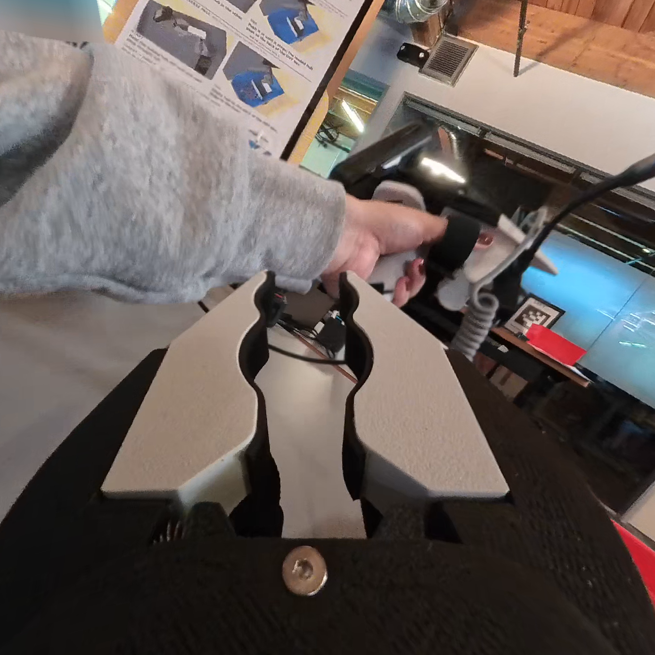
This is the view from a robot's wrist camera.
**Question:** Tell me the distance between the camera and the spot at (x=604, y=120). Roughly is fine.
**Answer:** Depth: 3.30 m.

**Question:** Tell me the distance between the camera and the grey sleeve at (x=101, y=173). Roughly is fine.
**Answer:** Depth: 0.14 m.

**Question:** Tell me the distance between the camera and the spot at (x=408, y=424). Roughly is fine.
**Answer:** Depth: 0.08 m.

